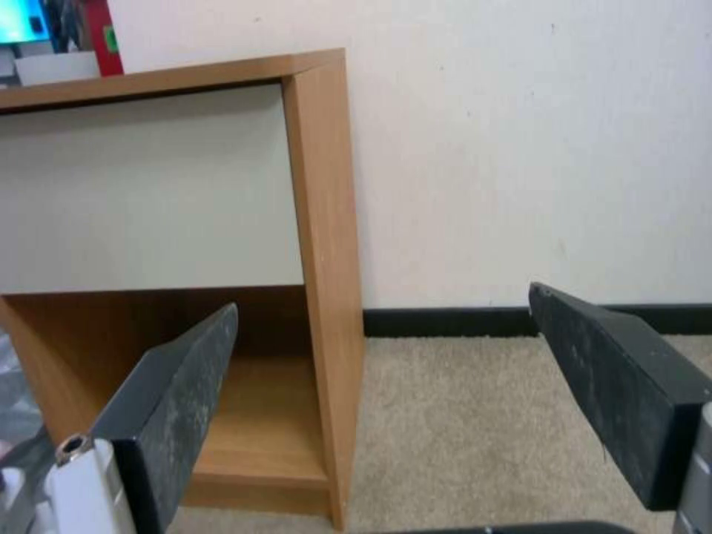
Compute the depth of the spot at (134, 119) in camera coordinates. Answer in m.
0.348 metres
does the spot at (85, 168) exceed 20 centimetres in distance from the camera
Yep
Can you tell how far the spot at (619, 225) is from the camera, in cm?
70.3 centimetres
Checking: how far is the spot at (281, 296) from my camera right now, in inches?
30.0 inches
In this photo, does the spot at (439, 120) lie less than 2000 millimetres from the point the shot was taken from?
Yep
